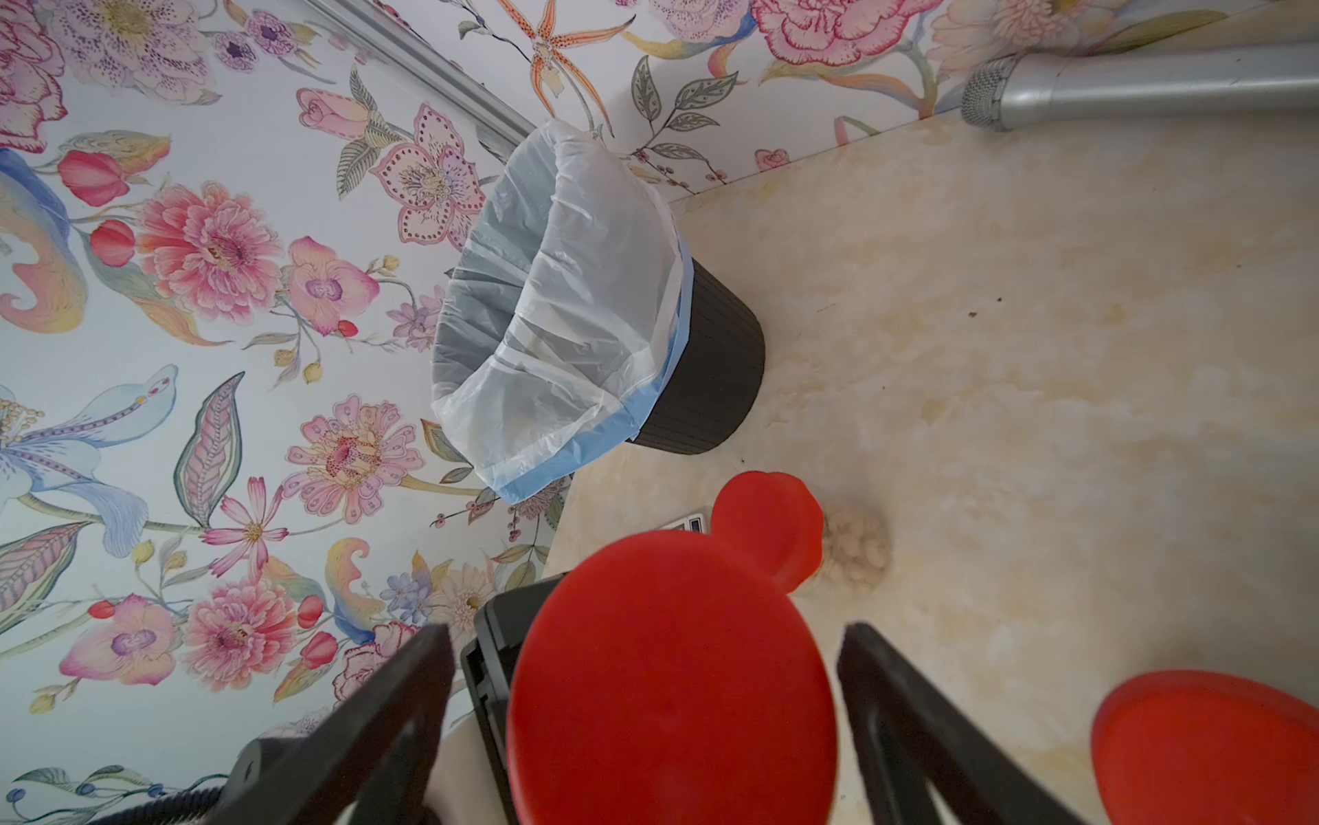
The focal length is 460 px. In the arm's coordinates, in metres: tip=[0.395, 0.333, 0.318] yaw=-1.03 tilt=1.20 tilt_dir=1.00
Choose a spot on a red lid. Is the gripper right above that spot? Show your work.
Red lid: at (670, 709)
Going straight down, the gripper lands at: (647, 658)
Gap right in the picture ≈ 0.008 m
Gap up in the picture ≈ -0.008 m
Picture right, in the arm's axes = (cos(yaw), sin(yaw)) = (cos(-1.03), sin(-1.03)) = (0.515, -0.857)
Picture up, in the arm's axes = (-sin(yaw), cos(yaw)) = (0.857, 0.515)
Move = gap right × picture right + gap up × picture up = 0.008 × (0.515, -0.857) + (-0.008) × (0.857, 0.515) = (-0.003, -0.011) m
Goal = tip + move = (0.395, 0.333) + (-0.003, -0.011) = (0.392, 0.322) m
Length of the move = √((-0.003)² + (-0.011)²) = 0.011 m
Lined up (within 0.02 m)? 0.011 < 0.02, so yes
